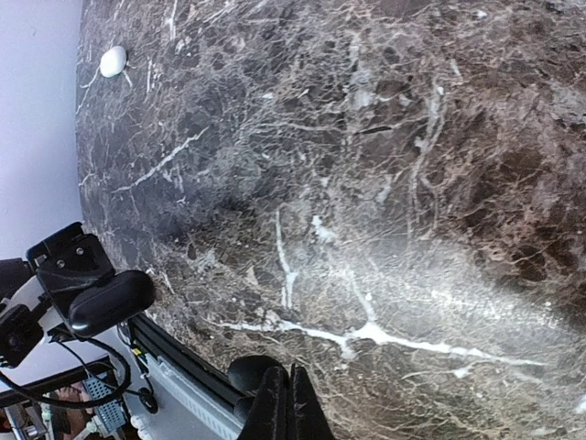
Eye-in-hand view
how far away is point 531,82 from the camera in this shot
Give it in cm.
9.7 cm.
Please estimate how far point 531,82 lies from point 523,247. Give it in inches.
2.9 in.
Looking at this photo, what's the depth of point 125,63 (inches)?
13.7 in.
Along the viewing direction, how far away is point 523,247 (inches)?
4.4 in.
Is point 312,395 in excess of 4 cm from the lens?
Yes.
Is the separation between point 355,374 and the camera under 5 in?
No.
